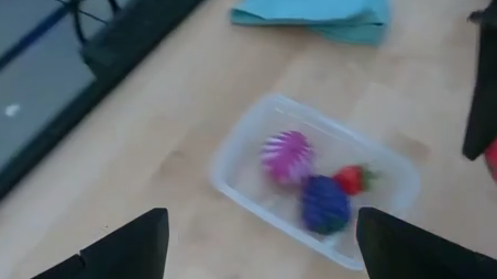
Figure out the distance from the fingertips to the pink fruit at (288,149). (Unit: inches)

Roughly 10.0 inches

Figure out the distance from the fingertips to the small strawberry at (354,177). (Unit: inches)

Roughly 10.6 inches

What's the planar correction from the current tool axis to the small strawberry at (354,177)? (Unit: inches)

4.3 inches right and 3.1 inches down

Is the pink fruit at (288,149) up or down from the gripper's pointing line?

Down

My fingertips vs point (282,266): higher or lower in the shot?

Higher

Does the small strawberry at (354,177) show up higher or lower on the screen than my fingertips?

Higher

